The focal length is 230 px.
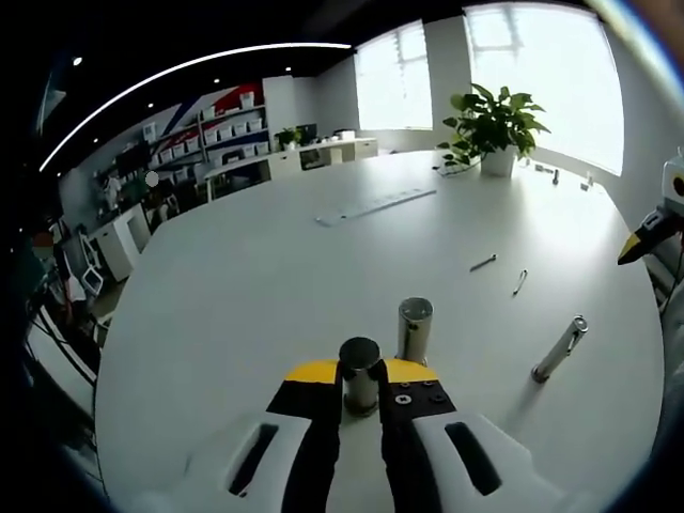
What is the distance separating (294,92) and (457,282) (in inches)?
224.51

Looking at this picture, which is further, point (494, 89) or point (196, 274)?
point (494, 89)

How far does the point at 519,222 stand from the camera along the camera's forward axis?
345mm

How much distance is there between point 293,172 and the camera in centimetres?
259.4

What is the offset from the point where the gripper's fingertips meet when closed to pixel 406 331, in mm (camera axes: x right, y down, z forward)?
(25, -18, 8)

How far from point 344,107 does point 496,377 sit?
483.1cm

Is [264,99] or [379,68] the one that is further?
[264,99]

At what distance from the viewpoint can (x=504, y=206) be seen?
41.5cm

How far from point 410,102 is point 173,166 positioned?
186.24 inches

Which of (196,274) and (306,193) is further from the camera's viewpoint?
(306,193)

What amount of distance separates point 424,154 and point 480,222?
0.92 metres

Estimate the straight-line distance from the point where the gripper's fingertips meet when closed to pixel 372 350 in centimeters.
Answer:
1.9

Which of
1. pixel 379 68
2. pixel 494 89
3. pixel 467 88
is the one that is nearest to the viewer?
pixel 494 89

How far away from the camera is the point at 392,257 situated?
28.6cm

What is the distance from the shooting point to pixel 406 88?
2546 mm

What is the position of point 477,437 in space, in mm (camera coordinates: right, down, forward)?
(36, 52, 45)

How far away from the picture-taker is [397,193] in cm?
50.4

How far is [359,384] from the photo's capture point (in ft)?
0.35

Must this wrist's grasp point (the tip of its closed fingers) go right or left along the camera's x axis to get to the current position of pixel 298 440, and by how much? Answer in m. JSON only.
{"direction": "left", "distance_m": 0.020}

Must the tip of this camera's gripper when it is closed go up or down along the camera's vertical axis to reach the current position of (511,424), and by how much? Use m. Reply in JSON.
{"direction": "down", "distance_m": 0.055}

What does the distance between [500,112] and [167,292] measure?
1032mm

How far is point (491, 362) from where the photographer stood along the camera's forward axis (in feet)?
0.48

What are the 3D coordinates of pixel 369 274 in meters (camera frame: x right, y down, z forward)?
(0.014, 0.015, 0.260)

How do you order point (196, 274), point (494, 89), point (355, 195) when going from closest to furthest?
point (196, 274), point (355, 195), point (494, 89)

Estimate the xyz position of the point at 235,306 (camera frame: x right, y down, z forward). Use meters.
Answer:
(-0.139, 0.051, 0.230)

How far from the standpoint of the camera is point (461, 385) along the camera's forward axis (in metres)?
0.14

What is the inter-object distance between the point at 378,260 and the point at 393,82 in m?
3.68
